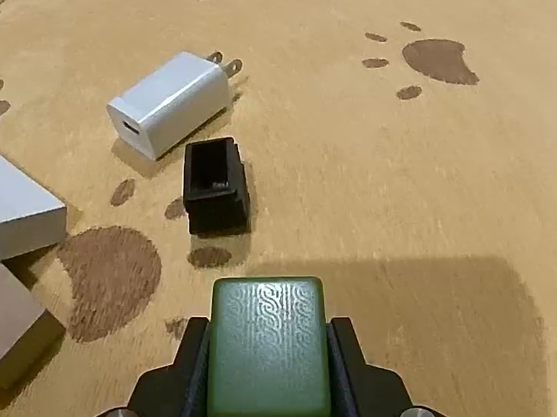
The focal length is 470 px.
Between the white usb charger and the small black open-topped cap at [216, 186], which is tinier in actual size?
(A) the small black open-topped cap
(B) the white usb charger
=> A
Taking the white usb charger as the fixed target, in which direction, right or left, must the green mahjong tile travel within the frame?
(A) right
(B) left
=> B
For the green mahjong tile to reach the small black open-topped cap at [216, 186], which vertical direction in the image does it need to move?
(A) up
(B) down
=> A
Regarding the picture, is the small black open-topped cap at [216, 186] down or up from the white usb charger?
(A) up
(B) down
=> B
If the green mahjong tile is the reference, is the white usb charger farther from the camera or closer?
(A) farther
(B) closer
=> A
